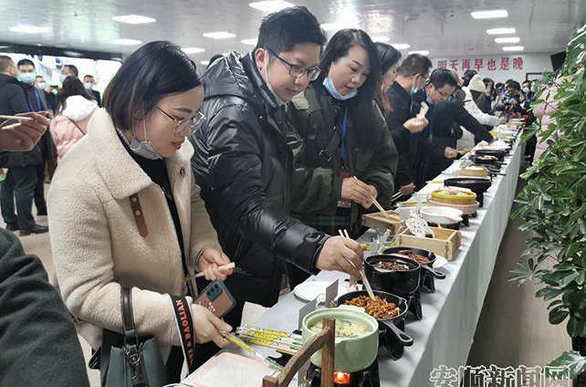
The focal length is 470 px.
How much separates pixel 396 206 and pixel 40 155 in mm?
3796

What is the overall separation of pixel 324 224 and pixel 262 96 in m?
0.71

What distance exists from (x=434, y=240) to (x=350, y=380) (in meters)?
0.93

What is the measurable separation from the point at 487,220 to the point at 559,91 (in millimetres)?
1074

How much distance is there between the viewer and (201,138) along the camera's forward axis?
55.7 inches

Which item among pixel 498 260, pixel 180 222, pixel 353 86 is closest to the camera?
pixel 180 222

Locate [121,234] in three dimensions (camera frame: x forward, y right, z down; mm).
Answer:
(1060, -386, 92)

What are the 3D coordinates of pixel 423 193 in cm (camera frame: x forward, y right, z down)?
(272, 75, 0)

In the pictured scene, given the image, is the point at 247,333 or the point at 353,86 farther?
the point at 353,86

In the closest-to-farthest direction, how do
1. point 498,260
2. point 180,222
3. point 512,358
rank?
point 180,222 < point 512,358 < point 498,260

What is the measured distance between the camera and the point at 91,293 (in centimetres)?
101

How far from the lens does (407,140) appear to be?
10.5 ft

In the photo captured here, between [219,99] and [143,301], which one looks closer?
[143,301]

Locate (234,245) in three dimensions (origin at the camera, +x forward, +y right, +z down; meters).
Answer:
(1.53, -0.19, 0.17)

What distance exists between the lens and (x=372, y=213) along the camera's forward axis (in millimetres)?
2232

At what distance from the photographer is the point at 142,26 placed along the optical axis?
923 centimetres

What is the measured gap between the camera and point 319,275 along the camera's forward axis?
1.59m

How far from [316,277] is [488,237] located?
57.7 inches

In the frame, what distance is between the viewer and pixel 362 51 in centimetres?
189

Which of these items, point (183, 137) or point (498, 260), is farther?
point (498, 260)

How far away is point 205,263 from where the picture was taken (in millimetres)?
1261

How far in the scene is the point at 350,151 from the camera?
81.4 inches

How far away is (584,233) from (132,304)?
4.22 ft
